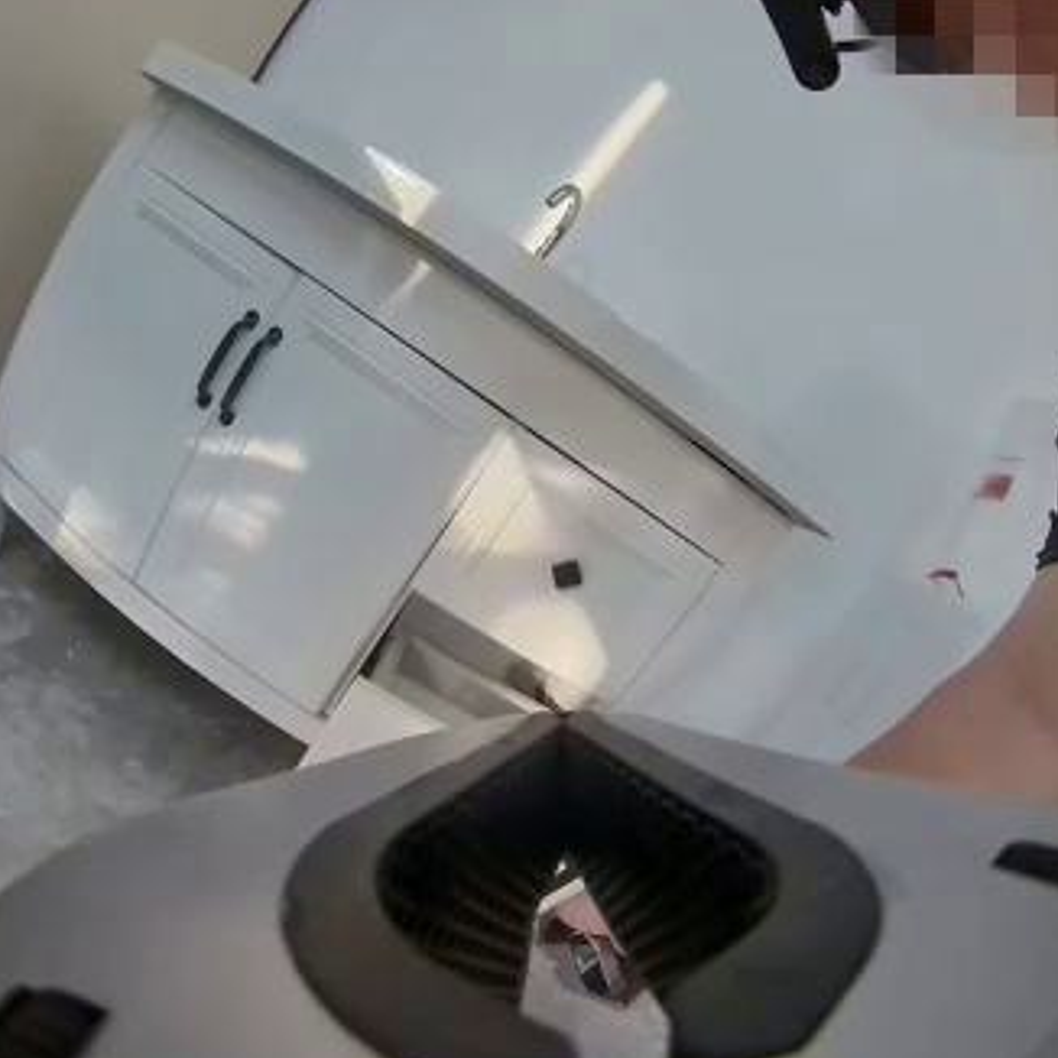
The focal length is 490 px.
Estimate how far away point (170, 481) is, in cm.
51.2
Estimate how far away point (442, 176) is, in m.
0.926
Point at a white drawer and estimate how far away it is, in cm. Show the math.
Position in the image: (533, 517)
Endpoints: (464, 505), (664, 639)
Apparent size = sqrt((664 - 464)**2 + (639 - 505)**2) = 241 px
Actual size ~ 29.3 cm
Distance = focal length * actual size / apparent size = 490 * 29.3 / 241 = 59.6 cm
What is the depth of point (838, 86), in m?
0.952
